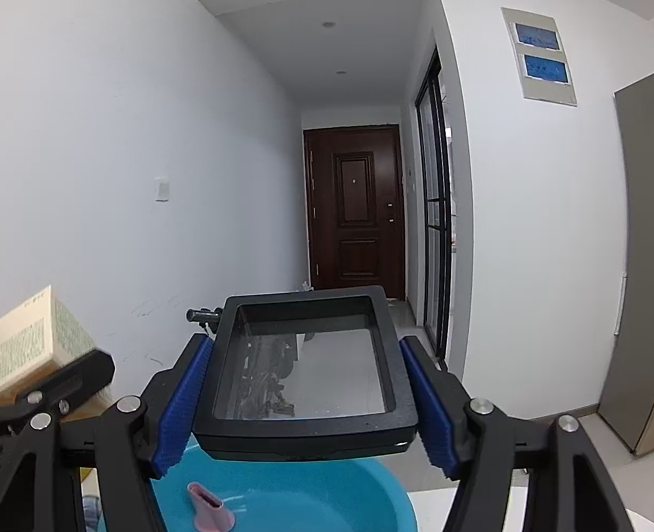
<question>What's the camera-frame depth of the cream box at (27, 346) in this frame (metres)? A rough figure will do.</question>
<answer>0.09m</answer>
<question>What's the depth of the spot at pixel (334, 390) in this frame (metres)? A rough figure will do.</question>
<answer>0.10m</answer>
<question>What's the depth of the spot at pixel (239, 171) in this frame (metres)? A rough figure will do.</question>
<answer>1.97m</answer>
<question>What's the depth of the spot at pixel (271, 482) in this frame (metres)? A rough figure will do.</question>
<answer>0.39m</answer>
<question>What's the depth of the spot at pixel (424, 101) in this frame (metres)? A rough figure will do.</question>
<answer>2.44m</answer>
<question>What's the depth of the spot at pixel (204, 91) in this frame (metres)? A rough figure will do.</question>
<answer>1.45m</answer>
